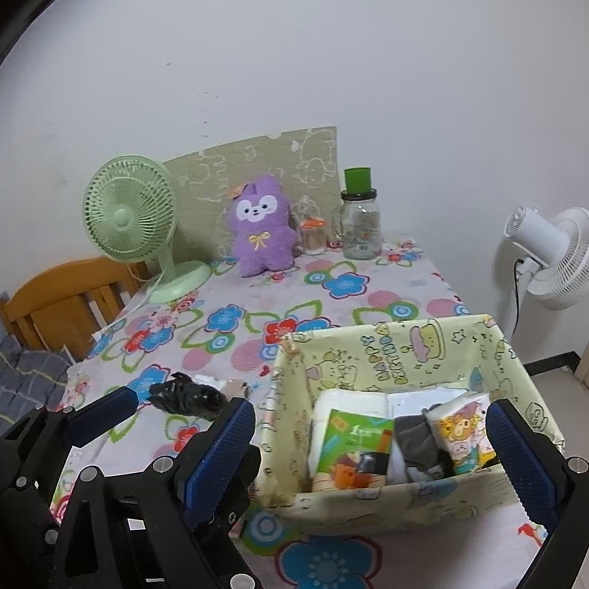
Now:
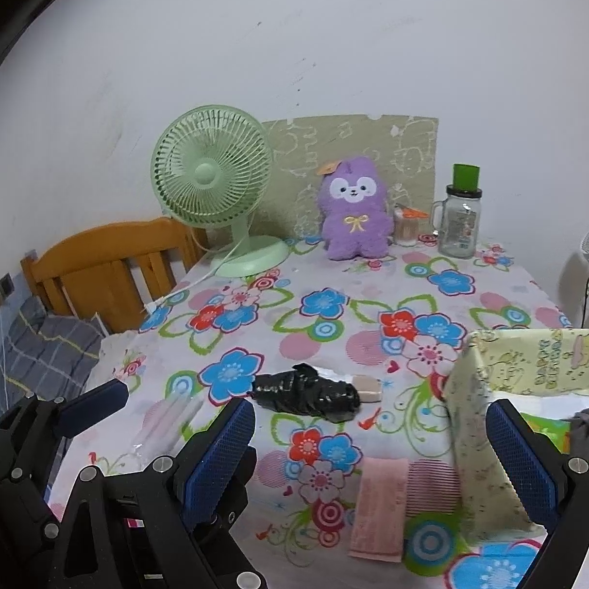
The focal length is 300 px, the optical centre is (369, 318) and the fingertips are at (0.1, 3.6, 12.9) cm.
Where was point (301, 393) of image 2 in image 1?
[178, 397]
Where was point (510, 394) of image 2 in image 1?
[347, 391]
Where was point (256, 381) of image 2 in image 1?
[150, 389]
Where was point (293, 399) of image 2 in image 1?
[175, 402]
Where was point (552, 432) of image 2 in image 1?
[365, 430]
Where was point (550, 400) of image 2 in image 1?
[400, 397]
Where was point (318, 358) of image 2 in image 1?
[207, 368]
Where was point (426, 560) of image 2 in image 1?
[261, 541]
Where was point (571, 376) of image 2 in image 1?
[424, 370]
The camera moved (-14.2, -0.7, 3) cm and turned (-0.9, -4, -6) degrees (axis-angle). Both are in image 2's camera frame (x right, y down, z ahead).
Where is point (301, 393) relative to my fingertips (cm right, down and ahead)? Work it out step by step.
Same point in image 1: (178, 397)
Lens distortion: too large to triangulate
Depth: about 26.8 cm
Right of the camera: about -6.4 cm
Down from the camera: about 6.9 cm
Offset = (right, down, depth) - fingertips = (-6.4, 6.9, 26.8) - (0.1, 3.6, 12.9) = (-6.5, 3.3, 13.9) cm
Is that point where the fingertips would close? no
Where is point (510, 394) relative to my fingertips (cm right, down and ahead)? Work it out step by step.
Same point in image 1: (347, 391)
Lens distortion: too large to triangulate
Depth: about 25.5 cm
Right of the camera: about 13.3 cm
Down from the camera: about 7.2 cm
Offset = (right, down, depth) - fingertips = (13.3, 7.2, 25.5) - (0.1, 3.6, 12.9) = (13.2, 3.6, 12.6) cm
Is that point where the fingertips would close? no
